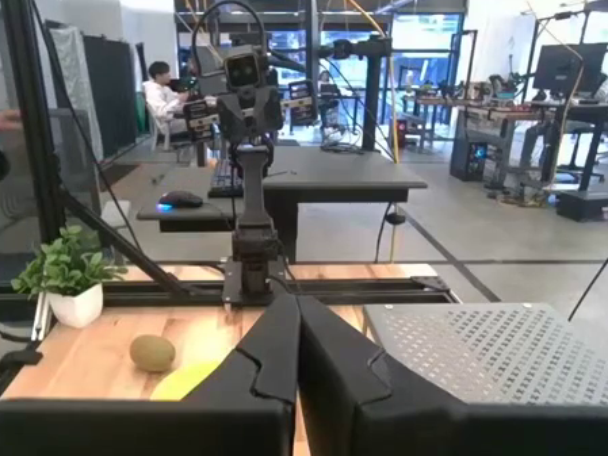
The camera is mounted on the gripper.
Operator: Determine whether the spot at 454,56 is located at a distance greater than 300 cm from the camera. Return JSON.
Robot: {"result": true}
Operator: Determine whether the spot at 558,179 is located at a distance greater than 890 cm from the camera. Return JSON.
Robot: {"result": false}
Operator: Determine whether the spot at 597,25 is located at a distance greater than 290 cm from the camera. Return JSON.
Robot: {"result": true}
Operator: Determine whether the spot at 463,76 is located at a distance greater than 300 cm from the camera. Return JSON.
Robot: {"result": true}
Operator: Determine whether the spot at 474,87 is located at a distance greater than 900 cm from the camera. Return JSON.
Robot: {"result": false}
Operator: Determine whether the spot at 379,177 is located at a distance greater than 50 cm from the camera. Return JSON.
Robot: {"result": true}
